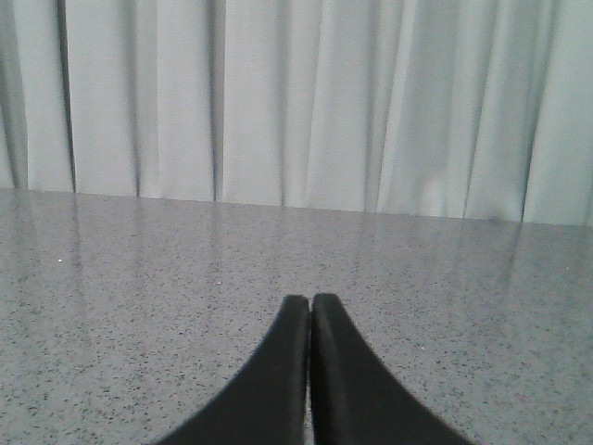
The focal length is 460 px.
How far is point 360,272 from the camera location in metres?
0.52

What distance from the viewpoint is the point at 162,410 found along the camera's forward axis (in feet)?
0.95

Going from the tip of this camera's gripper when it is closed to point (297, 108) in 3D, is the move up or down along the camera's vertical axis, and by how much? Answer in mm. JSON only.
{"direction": "up", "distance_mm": 183}

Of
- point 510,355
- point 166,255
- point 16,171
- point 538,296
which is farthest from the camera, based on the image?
point 16,171

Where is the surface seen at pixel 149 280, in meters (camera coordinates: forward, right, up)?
(0.471, -0.140, -0.080)

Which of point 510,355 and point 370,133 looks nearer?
point 510,355

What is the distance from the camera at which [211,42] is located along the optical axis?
28.74 inches

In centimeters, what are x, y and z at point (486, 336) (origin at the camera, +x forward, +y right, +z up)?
(39.8, 17.2, -11.5)

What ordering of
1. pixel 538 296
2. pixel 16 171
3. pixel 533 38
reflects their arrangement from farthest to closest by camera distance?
pixel 16 171 > pixel 533 38 > pixel 538 296

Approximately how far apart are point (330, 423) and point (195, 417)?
24 mm

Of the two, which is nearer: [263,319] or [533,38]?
[263,319]

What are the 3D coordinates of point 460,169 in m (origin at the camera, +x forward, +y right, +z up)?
(0.751, 0.284, 0.054)

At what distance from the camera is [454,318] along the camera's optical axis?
16.77 inches

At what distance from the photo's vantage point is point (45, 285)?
1.475 ft

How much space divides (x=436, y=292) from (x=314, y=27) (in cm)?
44.7

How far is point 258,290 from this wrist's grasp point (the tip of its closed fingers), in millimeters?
347

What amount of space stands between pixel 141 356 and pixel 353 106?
51.3 cm

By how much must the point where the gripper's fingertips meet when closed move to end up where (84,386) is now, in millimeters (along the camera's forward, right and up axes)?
(189, -135, -93)

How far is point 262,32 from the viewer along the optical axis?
0.71 m

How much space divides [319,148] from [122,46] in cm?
35.1

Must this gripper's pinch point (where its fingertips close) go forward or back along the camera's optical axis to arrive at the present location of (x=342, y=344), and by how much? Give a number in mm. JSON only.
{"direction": "back", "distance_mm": 29}

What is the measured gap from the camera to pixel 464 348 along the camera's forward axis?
378 mm

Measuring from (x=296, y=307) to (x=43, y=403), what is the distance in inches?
10.26

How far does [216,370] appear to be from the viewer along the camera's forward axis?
0.33 m

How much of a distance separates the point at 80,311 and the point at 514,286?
1.438 feet

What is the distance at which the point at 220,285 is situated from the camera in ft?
1.54

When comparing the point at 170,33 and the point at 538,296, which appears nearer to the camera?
the point at 538,296
